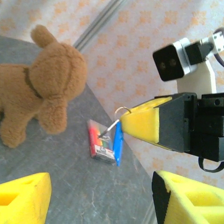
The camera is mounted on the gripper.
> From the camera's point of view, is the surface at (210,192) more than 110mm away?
No
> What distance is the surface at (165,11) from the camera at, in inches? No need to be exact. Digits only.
27
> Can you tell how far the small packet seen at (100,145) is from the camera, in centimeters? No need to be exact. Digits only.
57
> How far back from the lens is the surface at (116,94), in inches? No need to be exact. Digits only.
32
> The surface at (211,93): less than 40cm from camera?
Yes
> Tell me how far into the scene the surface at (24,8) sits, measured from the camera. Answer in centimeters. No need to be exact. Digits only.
53
